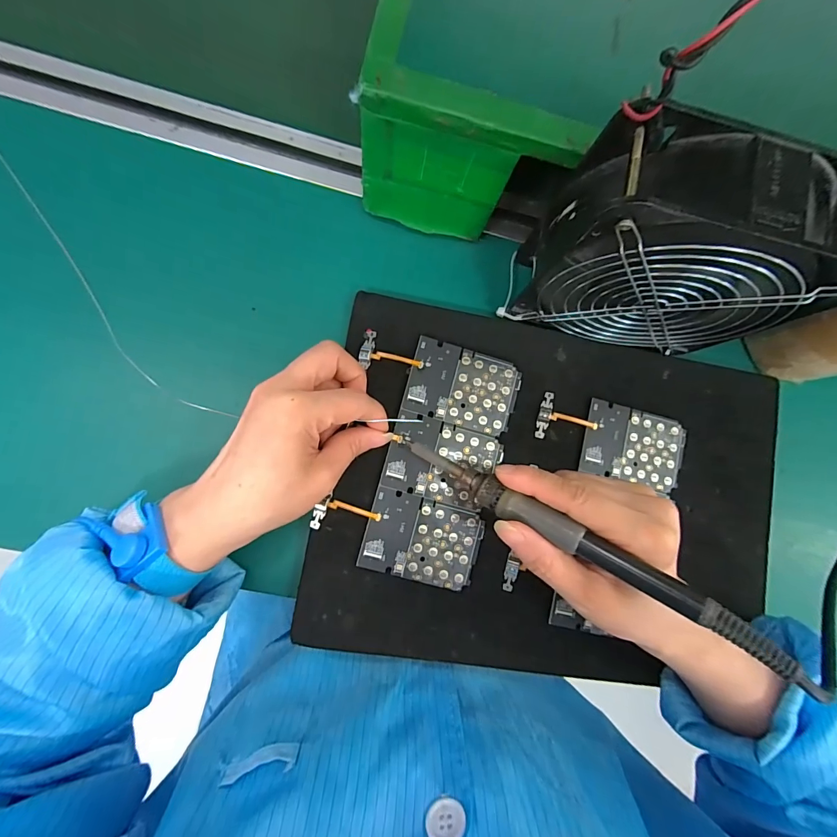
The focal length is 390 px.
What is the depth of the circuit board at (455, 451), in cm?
27.9
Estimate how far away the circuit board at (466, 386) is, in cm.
28.6
